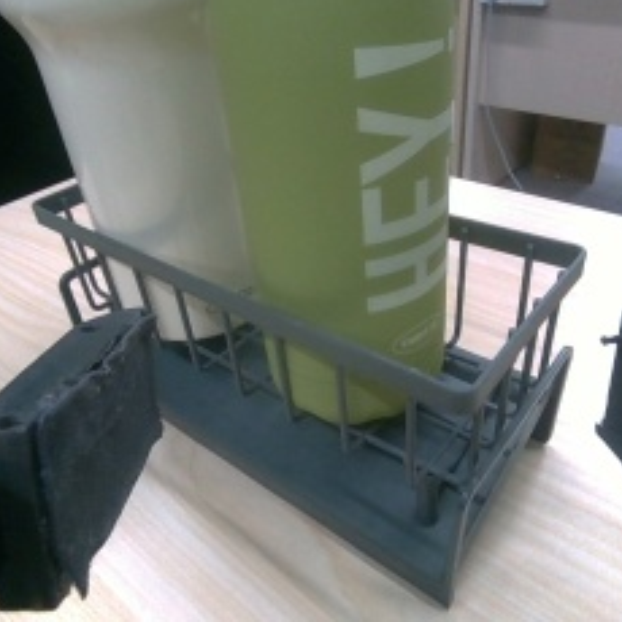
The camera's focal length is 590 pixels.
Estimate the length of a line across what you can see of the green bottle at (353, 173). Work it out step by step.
Physical size ≈ 6.4 cm
Edges: (236, 173), (447, 173)
Apparent size = 447 - 236 = 211 px
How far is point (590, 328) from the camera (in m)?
0.34
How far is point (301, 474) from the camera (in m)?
0.24
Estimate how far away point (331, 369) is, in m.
0.20
